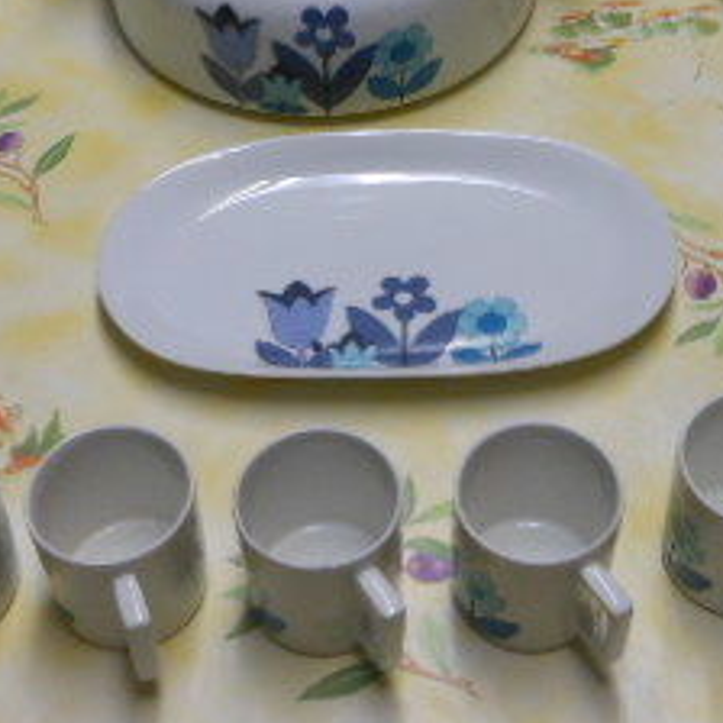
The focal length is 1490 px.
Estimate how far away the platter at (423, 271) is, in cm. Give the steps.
Endpoints: (99, 257), (681, 257)
Physical size ≈ 25.0 cm
Size in pixels = 681 - 99 = 582 px
Depth = focal length × physical size / size in pixels = 1490 × 25.0 / 582 = 64.0 cm
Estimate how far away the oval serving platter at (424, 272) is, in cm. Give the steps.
Endpoints: (99, 254), (679, 254)
Physical size ≈ 24.9 cm
Size in pixels = 679 - 99 = 580 px
Depth = focal length × physical size / size in pixels = 1490 × 24.9 / 580 = 64.0 cm
